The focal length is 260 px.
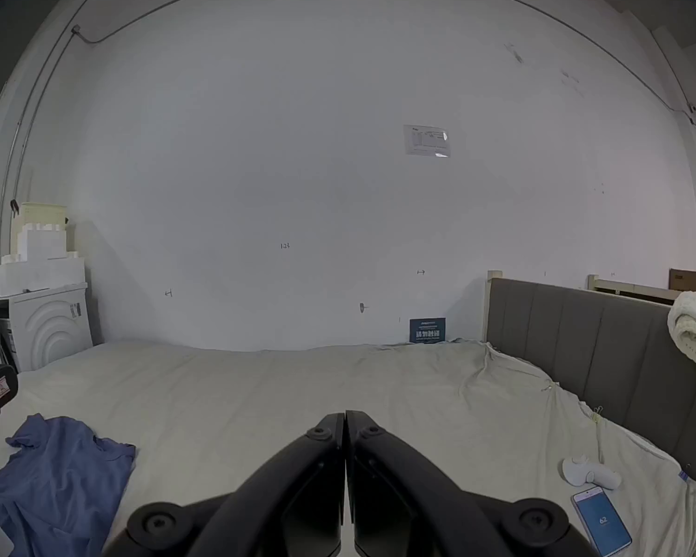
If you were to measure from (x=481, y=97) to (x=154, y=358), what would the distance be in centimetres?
208.1

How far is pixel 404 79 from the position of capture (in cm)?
111.8

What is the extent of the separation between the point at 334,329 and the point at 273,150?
89.2cm

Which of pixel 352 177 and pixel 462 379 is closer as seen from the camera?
pixel 462 379

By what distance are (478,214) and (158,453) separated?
1.473 metres

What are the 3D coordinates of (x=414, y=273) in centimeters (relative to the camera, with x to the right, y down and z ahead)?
(30.5, -2.3, 118.4)

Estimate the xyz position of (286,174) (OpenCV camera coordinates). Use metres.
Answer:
(-0.282, -0.483, 1.146)

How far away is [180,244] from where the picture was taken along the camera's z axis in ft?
3.785

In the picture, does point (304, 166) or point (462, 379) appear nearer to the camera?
point (462, 379)

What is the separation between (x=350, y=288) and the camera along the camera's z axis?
118.2 cm

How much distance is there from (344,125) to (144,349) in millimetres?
1439

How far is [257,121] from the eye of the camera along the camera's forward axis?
3.682ft

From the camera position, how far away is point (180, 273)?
116.2cm

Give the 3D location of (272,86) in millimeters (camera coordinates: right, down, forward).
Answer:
(-387, -1000, 1109)

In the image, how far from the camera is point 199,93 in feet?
3.596

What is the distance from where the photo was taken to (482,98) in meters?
1.128

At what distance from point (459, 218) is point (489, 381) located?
776mm

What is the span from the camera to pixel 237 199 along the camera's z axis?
3.766ft

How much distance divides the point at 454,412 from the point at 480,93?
155.3 centimetres

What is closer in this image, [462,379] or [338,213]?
[462,379]

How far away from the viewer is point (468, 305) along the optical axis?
3.928 ft
